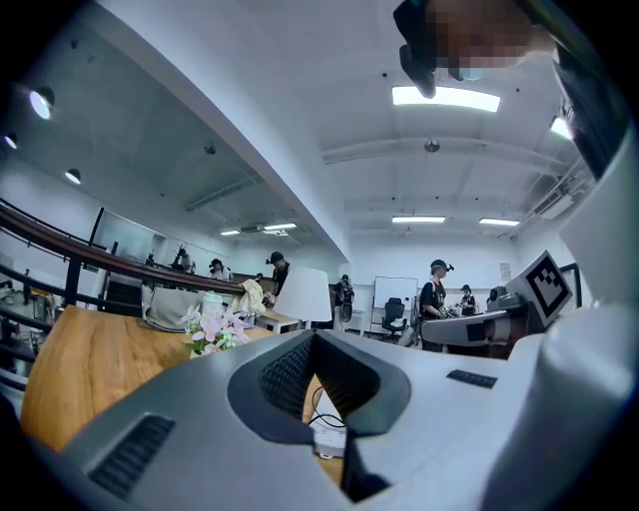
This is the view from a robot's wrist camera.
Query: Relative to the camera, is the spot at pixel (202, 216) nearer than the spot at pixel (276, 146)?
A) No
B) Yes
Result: A
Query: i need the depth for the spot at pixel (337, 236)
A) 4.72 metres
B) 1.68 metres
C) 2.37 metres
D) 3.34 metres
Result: D
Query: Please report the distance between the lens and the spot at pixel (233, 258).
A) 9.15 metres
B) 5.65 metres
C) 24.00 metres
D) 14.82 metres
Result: B
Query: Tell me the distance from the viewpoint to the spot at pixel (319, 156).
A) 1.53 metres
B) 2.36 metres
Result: B
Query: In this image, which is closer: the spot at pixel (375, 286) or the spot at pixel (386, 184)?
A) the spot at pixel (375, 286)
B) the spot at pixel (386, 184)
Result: B
